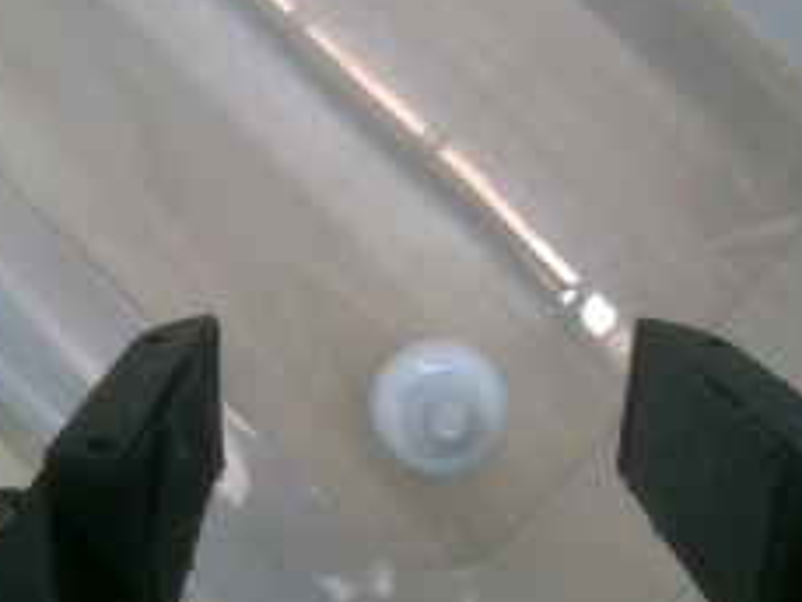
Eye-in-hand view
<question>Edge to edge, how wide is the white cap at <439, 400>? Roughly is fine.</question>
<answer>0.04 metres</answer>
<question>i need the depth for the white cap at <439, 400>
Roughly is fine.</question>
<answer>0.22 metres</answer>
